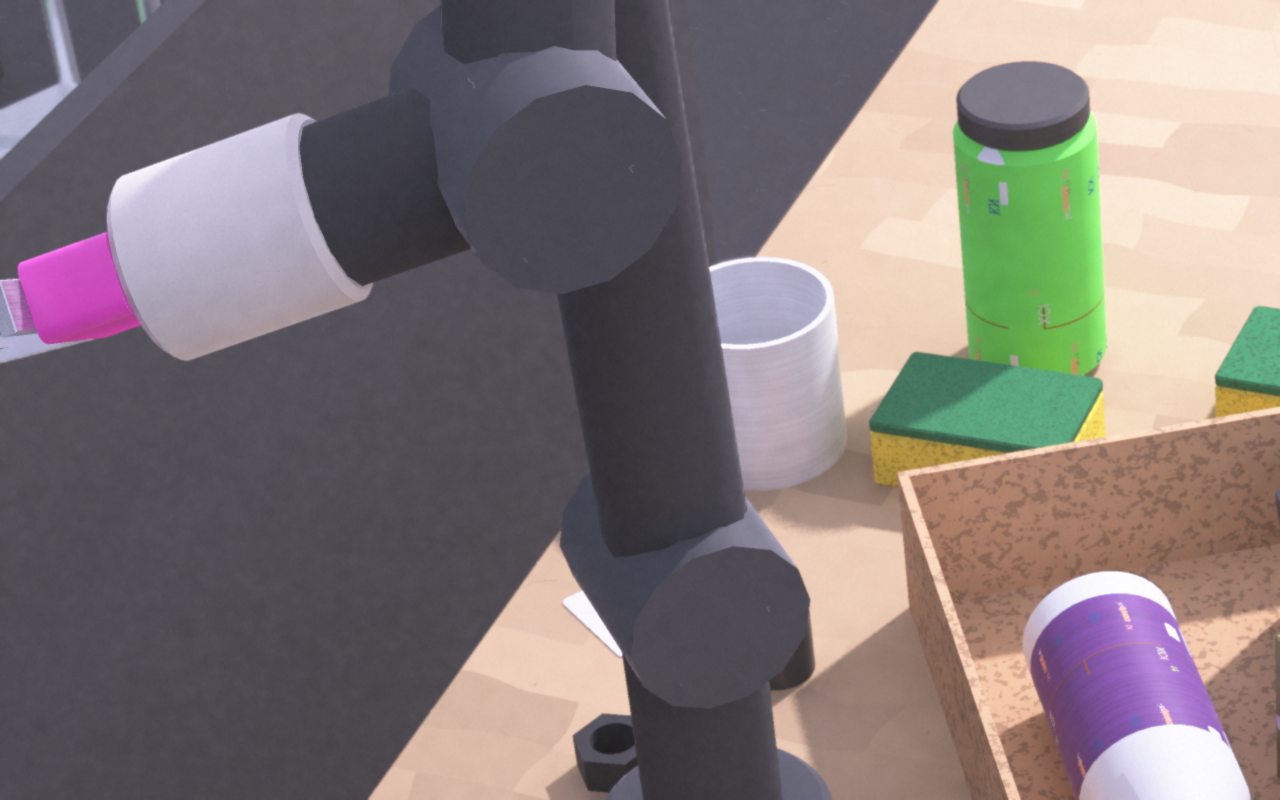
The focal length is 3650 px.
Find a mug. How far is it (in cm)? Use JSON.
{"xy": [783, 372], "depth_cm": 169.4}
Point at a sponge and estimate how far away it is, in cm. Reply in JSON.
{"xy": [977, 413], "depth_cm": 169.8}
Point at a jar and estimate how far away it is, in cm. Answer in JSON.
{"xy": [1030, 218], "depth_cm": 171.1}
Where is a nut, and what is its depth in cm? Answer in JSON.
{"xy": [603, 751], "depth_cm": 157.9}
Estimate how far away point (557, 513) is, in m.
2.226
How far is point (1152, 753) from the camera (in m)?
1.439
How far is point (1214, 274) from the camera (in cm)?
183.9
